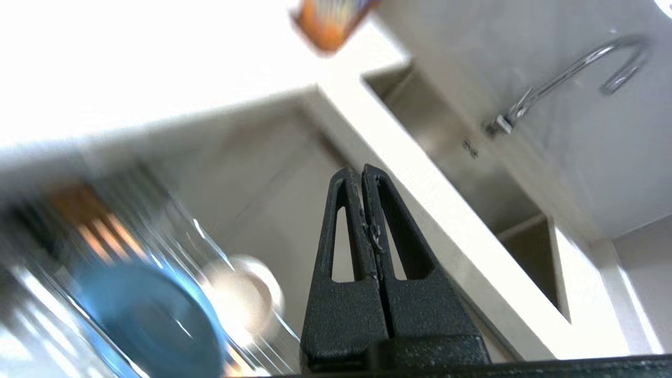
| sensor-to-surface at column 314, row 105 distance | 17.9 in |
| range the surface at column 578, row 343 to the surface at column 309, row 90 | 20.3 in |
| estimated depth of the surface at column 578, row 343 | 18.9 in |
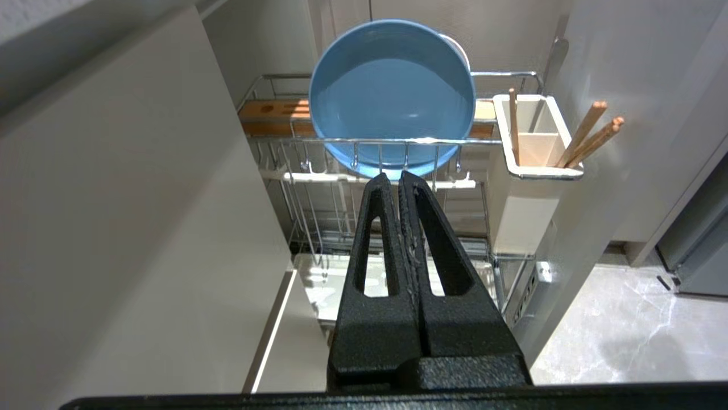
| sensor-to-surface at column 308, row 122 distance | 20.3 in |
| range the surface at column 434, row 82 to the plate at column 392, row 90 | 2.1 in |
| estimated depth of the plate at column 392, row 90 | 18.4 in |
